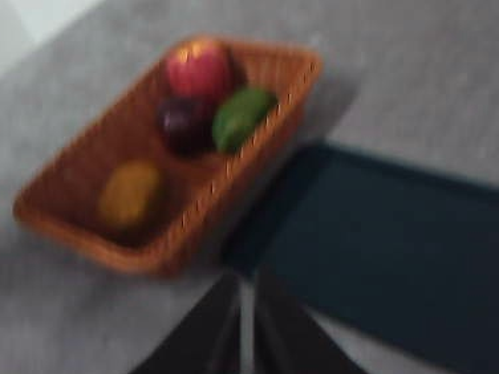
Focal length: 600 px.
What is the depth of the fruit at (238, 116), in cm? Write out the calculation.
Actual size ≈ 6.9 cm
Edges: (215, 143), (263, 89)
Apparent size = √((263 − 215)² + (143 − 89)²) = 72 px
Depth = focal length × actual size ÷ apparent size = 600 × 6.9 ÷ 72 = 57.5 cm
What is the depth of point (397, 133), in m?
0.567
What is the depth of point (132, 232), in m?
0.535
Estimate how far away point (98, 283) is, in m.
0.530
